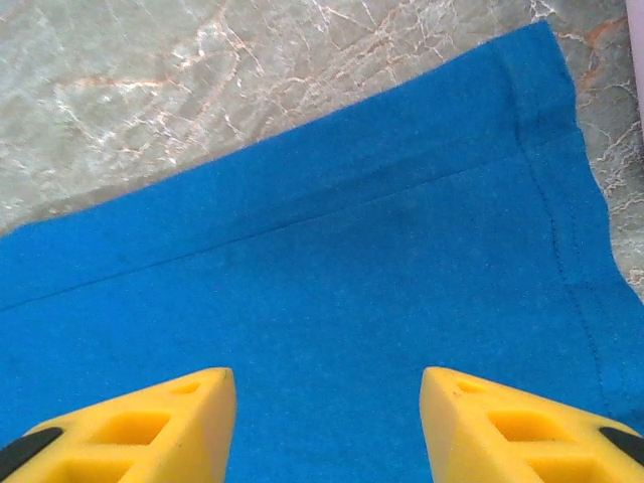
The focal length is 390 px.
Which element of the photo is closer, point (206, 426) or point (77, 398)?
point (206, 426)

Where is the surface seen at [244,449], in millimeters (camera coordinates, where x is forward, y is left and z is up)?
(147, 31, -79)

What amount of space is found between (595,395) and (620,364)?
13mm

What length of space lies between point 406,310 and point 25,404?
0.16 meters

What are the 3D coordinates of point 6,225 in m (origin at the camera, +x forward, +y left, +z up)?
(0.165, 0.135, 0.005)

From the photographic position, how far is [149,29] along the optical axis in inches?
6.16

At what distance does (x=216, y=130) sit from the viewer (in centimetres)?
15.2

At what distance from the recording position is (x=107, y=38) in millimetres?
159

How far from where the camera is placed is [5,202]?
0.541ft

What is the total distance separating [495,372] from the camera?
135 mm

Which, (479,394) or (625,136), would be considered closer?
(479,394)

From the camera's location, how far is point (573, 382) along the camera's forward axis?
0.13m

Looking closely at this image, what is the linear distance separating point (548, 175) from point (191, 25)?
14.5 cm

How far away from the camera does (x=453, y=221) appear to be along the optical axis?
0.446ft

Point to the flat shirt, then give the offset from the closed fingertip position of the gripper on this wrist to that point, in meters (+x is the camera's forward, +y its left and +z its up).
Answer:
(332,252), offset (0.049, -0.002, 0.030)

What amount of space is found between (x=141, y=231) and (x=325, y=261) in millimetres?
72

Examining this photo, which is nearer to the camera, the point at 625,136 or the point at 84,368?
the point at 625,136

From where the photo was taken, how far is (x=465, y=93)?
136mm
